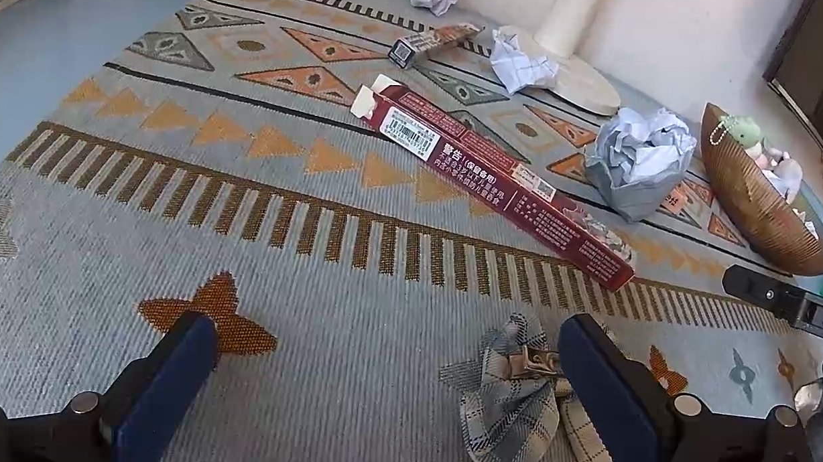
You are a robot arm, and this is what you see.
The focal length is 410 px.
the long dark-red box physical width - 2.7 cm
